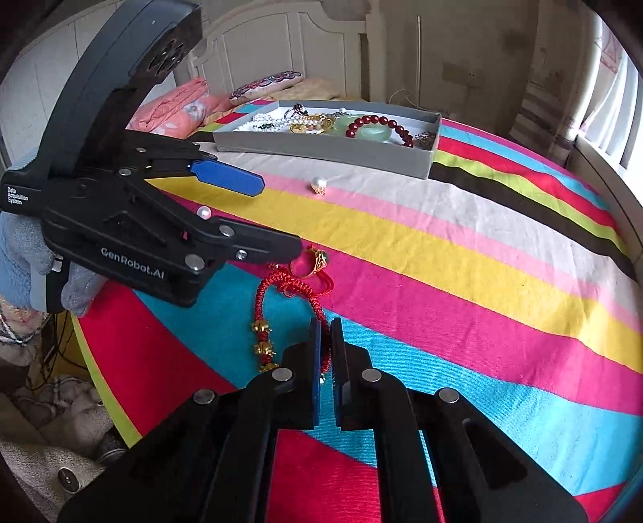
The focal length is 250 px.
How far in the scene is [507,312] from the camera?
125 millimetres

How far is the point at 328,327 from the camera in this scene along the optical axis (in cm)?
12.9

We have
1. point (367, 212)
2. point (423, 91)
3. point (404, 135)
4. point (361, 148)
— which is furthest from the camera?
point (423, 91)

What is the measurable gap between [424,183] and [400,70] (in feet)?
3.44

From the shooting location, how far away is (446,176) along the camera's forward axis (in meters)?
0.23

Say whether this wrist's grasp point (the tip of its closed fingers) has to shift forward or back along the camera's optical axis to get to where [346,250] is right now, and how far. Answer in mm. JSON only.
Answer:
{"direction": "forward", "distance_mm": 41}

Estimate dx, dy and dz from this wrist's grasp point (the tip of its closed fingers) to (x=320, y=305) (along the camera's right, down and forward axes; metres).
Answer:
(-0.003, -0.013, 0.012)

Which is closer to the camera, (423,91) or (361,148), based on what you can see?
(361,148)

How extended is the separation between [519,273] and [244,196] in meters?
0.25

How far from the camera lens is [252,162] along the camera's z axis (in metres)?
0.27

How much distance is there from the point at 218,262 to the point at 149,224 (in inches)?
1.33

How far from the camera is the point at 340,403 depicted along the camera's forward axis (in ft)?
0.22

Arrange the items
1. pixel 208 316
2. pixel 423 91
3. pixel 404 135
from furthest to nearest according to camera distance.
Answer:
pixel 423 91 → pixel 404 135 → pixel 208 316

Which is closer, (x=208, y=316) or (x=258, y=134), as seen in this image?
(x=208, y=316)

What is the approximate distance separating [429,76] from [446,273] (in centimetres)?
113.0

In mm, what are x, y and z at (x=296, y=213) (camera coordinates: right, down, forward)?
(-22, -43, 201)

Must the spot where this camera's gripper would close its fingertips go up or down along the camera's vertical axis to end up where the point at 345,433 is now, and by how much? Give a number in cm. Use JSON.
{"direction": "down", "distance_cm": 4.2}

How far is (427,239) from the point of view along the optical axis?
0.560 feet

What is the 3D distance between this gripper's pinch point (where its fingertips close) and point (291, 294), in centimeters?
3.5

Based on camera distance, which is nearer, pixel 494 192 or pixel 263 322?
pixel 263 322

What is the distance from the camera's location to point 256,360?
12.4 cm

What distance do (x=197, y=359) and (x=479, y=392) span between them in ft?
0.52

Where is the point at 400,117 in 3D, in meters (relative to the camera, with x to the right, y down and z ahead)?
(0.119, -0.229, 0.321)

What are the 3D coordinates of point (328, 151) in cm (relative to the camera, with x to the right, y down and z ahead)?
(0.6, -12.2, 24.6)

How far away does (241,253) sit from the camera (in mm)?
108

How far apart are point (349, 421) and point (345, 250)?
0.394 ft

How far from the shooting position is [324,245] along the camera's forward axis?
0.571 feet
